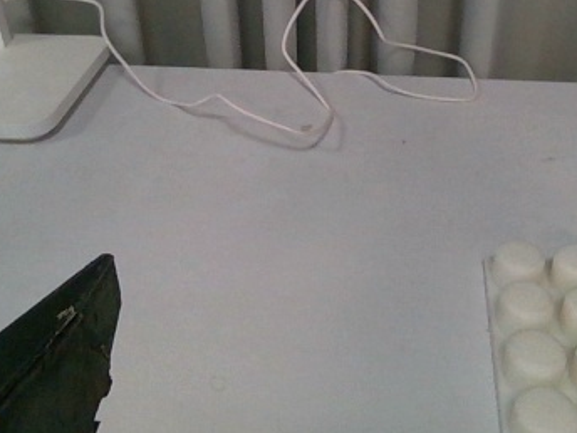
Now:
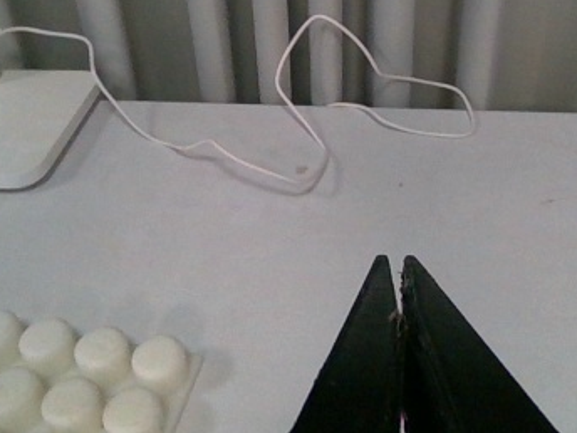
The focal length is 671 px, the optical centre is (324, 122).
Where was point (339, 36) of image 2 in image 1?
[345, 2]
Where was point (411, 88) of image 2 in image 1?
[415, 56]
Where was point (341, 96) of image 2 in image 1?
[346, 64]
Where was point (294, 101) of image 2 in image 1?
[299, 66]
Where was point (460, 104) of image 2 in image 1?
[463, 73]
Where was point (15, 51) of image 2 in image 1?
[27, 16]
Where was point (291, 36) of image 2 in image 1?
[297, 3]
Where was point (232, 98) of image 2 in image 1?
[238, 64]
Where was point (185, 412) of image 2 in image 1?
[189, 337]
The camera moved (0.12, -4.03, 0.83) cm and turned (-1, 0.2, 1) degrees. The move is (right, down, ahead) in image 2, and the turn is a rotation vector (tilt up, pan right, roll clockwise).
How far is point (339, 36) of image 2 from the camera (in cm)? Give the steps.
Match in image 1: (345, 2)
Lens distortion: small
Without the rotation = (345, 2) rotated by (1, -0.2, -1) degrees = (341, -10)
Disparity in y = -10 - 36 = -46 px
Pixels from centre = -10 - 122 = -132 px
Depth = (focal length × move down - pixels from centre × move ahead) / disparity = (671 × (-4.03) - (-132) × 0.83) / (-46) = (-2704.13 - (-109.56)) / (-46) = -2594.57 / (-46) = 56.4 cm
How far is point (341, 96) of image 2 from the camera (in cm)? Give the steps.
Match in image 1: (346, 64)
Lens distortion: small
Without the rotation = (346, 64) rotated by (1, -0.2, -1) degrees = (343, 52)
Disparity in y = 52 - 96 = -44 px
Pixels from centre = 52 - 122 = -70 px
Depth = (focal length × move down - pixels from centre × move ahead) / disparity = (671 × (-4.03) - (-70) × 0.83) / (-44) = (-2704.13 - (-58.1)) / (-44) = -2646.03 / (-44) = 60.1 cm
